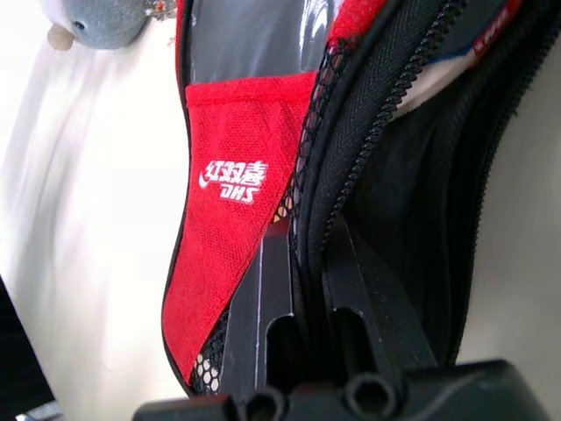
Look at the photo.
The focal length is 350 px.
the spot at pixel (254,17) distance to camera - 13.4 cm
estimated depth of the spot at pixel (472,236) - 8.8 cm
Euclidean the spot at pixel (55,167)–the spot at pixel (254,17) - 23.4 cm
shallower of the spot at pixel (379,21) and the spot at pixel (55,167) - The spot at pixel (379,21)
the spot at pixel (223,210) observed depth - 12.6 cm
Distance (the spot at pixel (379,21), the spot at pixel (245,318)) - 5.9 cm
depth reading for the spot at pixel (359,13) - 6.5 cm
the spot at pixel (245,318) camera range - 6.2 cm
